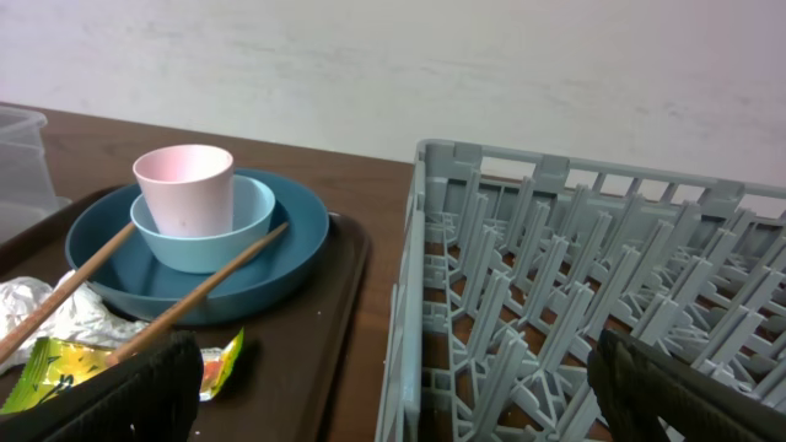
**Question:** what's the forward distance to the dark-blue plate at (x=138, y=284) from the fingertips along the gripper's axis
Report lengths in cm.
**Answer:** 19.9 cm

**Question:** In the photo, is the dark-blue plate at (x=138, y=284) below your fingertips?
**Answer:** no

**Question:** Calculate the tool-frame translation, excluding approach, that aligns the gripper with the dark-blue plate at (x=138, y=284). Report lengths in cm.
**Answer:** 20.7 cm to the left, 11.2 cm down

